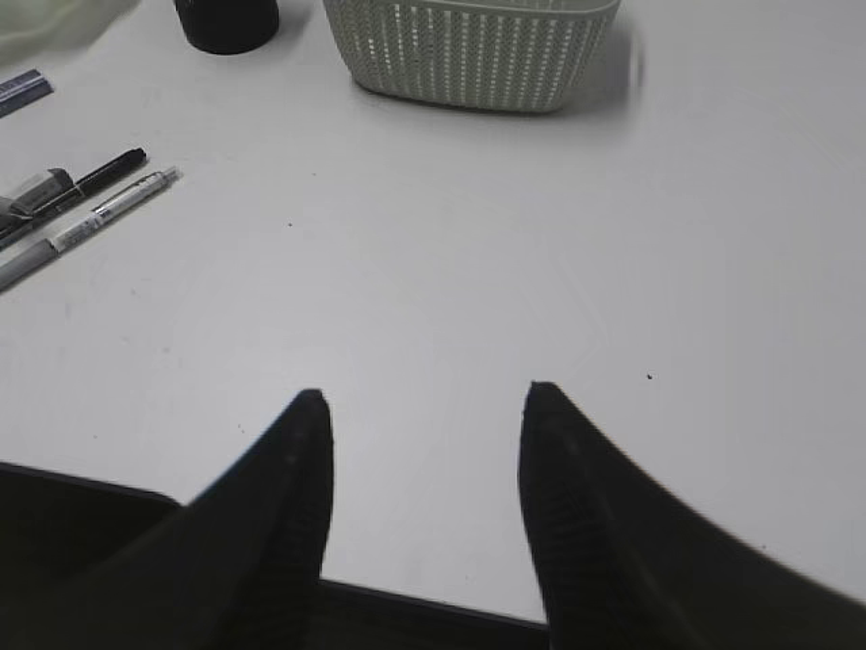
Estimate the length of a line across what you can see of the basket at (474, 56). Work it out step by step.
Physical span ≈ 17.7 cm
Opposite edges: (341, 56), (594, 56)
Span in pixels = 594 − 341 = 253 px
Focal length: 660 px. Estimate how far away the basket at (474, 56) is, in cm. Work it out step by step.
Distance from the camera = focal length × physical span / span in pixels = 660 × 17.7 / 253 = 46.2 cm
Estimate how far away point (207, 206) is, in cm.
43.7
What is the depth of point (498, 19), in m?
0.414
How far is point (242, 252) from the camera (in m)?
0.415
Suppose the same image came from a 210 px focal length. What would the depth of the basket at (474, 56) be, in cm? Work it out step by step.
Distance from the camera = focal length × physical span / span in pixels = 210 × 17.7 / 253 = 14.7 cm
